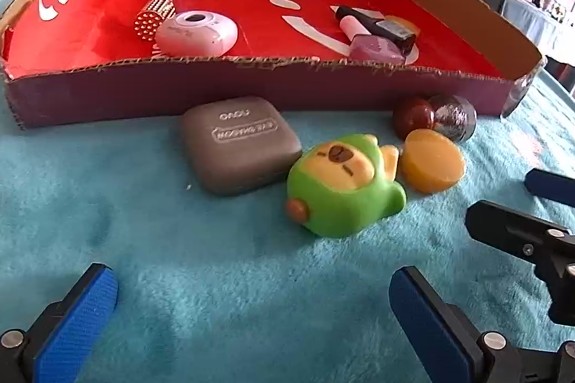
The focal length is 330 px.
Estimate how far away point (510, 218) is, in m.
0.107
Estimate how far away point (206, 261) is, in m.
0.121
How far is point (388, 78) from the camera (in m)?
0.164
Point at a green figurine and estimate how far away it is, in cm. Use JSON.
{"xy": [342, 186], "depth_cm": 11.5}
